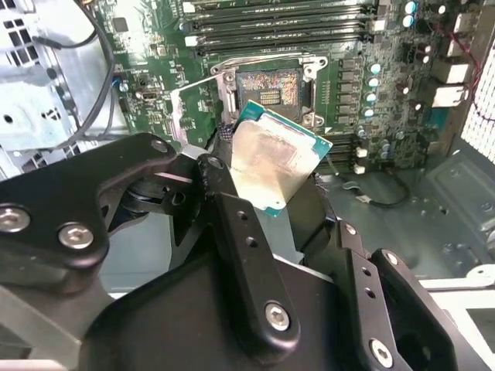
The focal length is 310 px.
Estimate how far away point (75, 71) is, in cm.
28.9
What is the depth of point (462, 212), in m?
0.23
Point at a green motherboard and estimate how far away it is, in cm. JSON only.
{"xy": [343, 67], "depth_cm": 26.5}
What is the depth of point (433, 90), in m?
0.26
